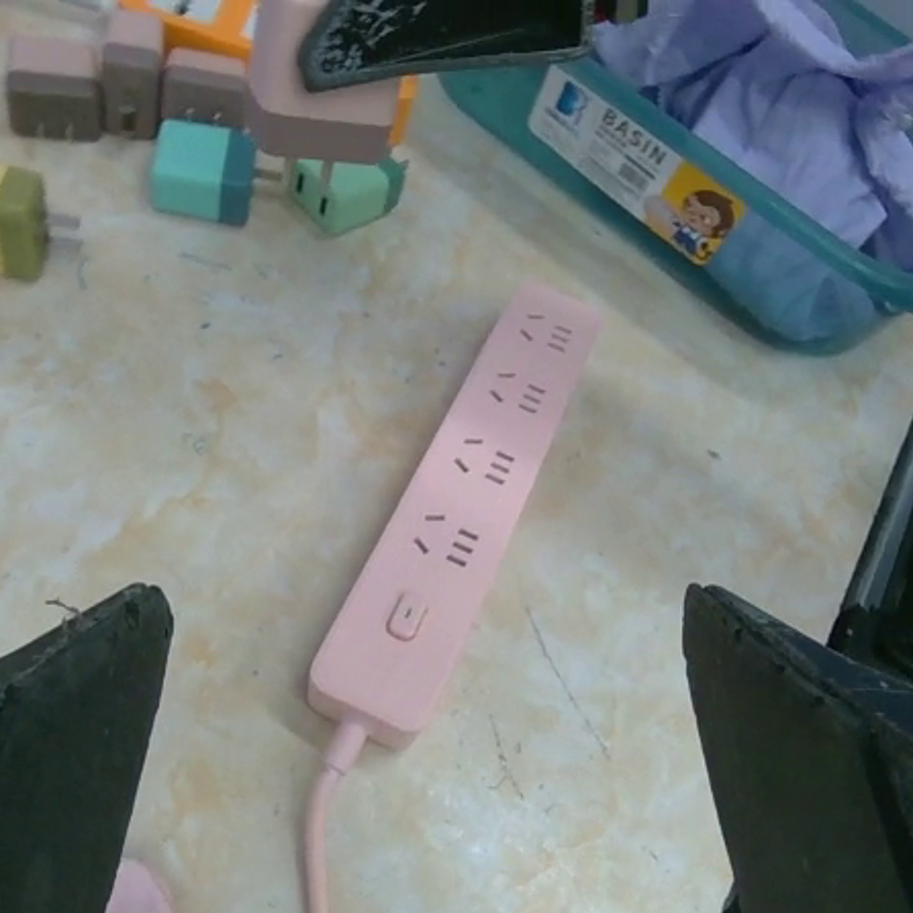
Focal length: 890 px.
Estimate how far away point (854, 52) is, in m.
0.553
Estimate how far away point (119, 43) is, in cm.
41.1
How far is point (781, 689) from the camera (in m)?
0.107
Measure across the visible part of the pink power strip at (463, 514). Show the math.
True span ≈ 4.2 cm
Edge pixels: (409, 488), (508, 537)
Span in the image = √((508 - 409)² + (537 - 488)²) = 110 px
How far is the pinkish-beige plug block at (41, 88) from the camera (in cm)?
38.7
